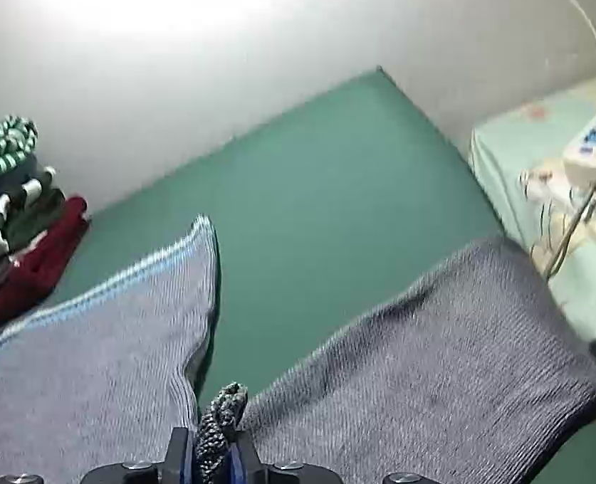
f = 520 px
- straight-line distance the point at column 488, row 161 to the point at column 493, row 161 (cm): 1.4
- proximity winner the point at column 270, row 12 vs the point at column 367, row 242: point at column 367, row 242
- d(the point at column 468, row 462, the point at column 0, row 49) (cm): 75.7
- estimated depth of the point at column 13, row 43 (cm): 63.9
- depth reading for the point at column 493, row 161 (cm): 62.6
